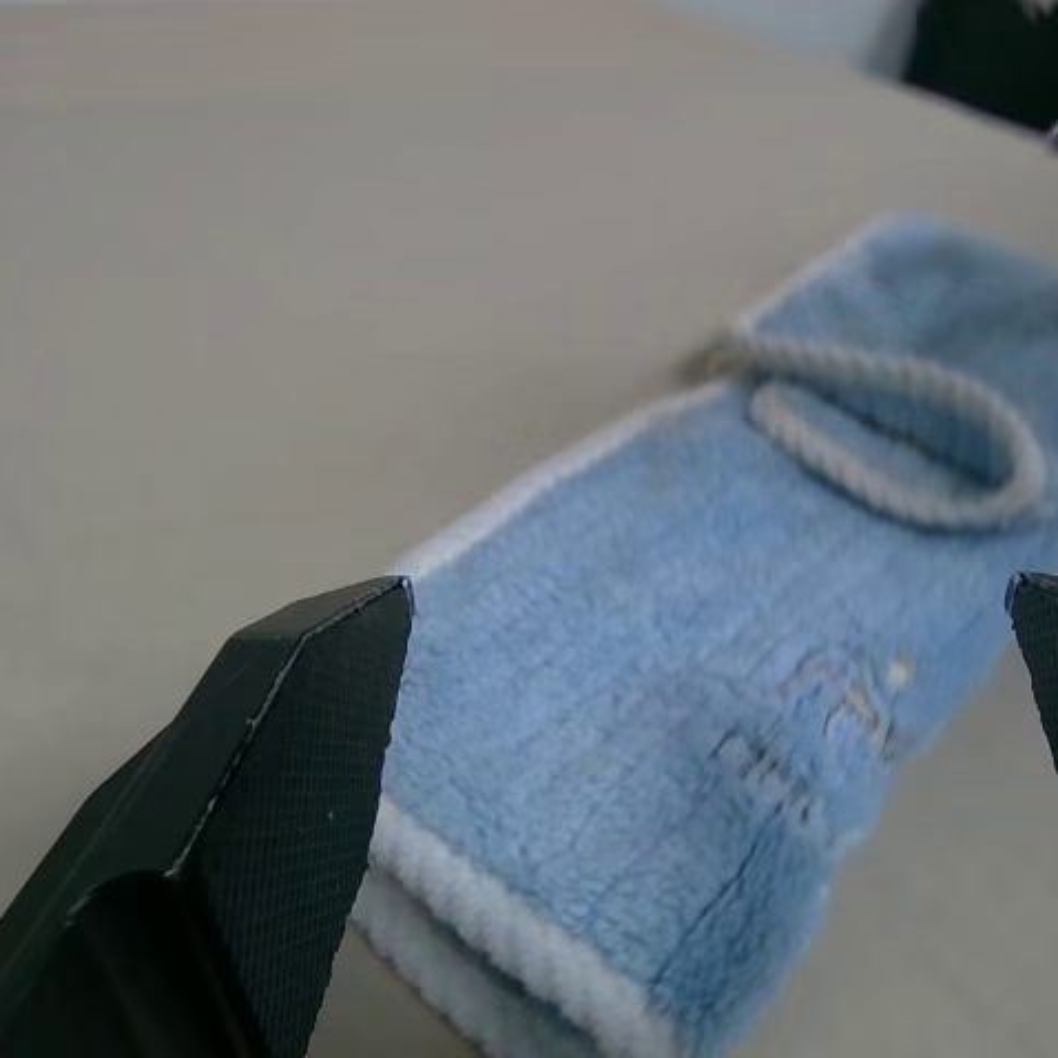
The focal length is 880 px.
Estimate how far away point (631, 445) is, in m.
0.241
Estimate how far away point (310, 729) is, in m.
0.074
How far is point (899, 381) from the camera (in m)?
0.248
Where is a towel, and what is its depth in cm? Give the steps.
Position in the image: (811, 662)
Opposite edges: (512, 484), (908, 756)
Size in pixels = sqrt((908 - 512)**2 + (756 - 484)**2) = 480 px
True size ~ 11.0 cm
Distance from the camera = focal length * true size / size in pixels = 880 * 11.0 / 480 = 20.2 cm
